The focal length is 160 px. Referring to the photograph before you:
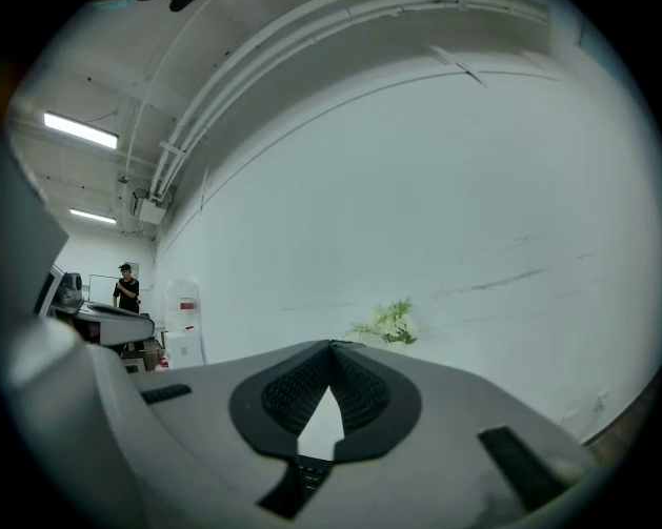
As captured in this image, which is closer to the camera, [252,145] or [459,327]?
[459,327]

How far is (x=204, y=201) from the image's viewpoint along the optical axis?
4.874ft

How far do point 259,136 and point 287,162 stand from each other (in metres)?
0.753

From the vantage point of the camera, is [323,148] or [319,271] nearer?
[319,271]

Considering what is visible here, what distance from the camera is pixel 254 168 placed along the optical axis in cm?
103.7

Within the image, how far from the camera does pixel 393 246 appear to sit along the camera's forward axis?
53.1 centimetres

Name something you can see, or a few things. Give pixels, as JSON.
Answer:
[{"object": "keyboard", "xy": [305, 474]}, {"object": "person", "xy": [126, 288]}]

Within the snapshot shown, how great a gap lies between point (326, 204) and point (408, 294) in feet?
1.625

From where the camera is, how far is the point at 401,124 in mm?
558

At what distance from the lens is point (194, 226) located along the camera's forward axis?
61.34 inches

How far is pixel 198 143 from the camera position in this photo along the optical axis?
77.82 inches

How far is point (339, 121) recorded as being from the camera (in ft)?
2.372

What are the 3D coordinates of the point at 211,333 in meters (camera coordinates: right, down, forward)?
(-0.984, 0.576, 1.064)

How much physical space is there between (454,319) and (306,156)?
101.0 centimetres

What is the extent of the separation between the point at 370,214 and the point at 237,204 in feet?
3.359

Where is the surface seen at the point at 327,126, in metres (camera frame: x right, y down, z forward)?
(-0.016, -0.807, 0.757)

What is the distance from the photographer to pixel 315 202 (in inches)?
27.97

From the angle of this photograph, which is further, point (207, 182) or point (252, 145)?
point (207, 182)
